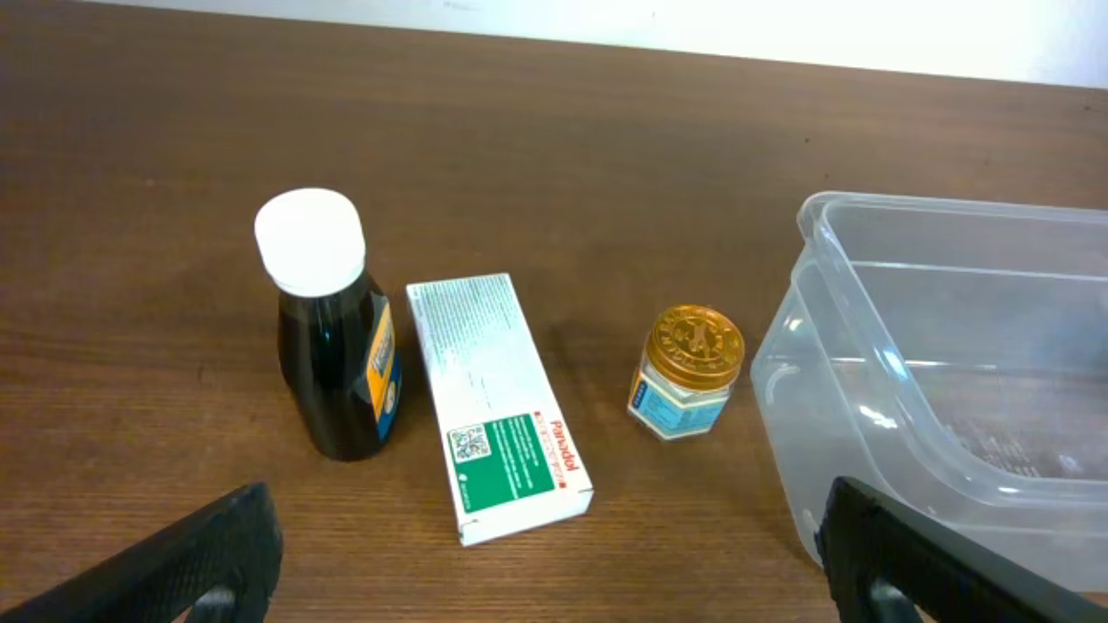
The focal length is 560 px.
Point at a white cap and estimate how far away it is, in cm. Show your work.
Position in the image: (309, 236)
Edge pixels: (297, 190), (325, 294)
Size in the image = √((325 - 297)² + (294 - 190)²) = 108 px
Real size ≈ 3.4 cm
Depth = focal length · real size / size in the image = 560 · 3.4 / 108 = 17.6 cm
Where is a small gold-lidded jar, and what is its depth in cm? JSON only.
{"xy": [689, 364], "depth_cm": 22.6}
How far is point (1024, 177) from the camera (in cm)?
46.7
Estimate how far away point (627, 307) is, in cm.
31.3
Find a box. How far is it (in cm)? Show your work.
Position in the image: (521, 485)
Edge pixels: (437, 415), (552, 391)
Size in the image = √((552 - 437)² + (415 - 391)²) = 117 px
Real size ≈ 4.7 cm
Depth = focal length · real size / size in the image = 560 · 4.7 / 117 = 22.5 cm
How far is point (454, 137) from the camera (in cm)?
41.7
